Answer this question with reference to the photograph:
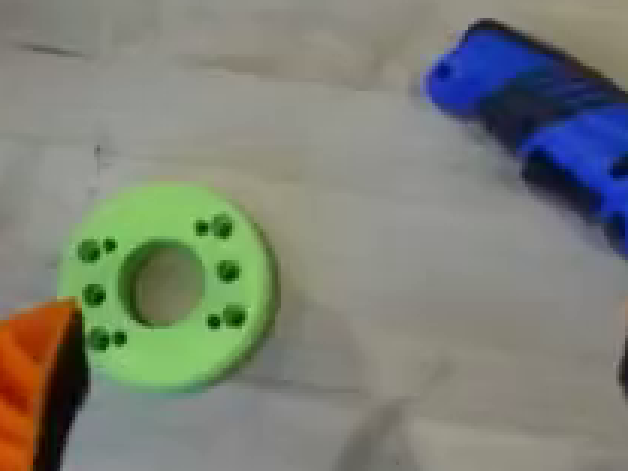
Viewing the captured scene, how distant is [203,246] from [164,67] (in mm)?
95

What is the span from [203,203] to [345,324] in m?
0.080

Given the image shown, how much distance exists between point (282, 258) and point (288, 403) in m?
0.063

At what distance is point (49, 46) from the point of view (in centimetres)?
52.0

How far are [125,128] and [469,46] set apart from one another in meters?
0.160

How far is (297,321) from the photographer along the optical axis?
477 mm

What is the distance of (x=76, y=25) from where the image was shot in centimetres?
52.1

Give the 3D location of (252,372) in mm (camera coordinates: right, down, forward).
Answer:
(-27, 59, 475)

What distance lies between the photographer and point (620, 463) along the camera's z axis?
1.472ft

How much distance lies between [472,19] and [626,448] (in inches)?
7.86

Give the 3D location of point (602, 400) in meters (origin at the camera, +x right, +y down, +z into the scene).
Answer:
(0.120, 0.069, 0.455)

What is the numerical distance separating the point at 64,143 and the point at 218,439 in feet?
0.502

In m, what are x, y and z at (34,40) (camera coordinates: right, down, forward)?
(-0.130, -0.091, 0.522)

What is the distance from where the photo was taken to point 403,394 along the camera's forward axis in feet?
1.525

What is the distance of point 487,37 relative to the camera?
0.462 m

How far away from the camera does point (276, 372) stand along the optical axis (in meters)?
0.474

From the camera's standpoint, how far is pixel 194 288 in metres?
0.476

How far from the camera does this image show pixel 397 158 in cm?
48.8
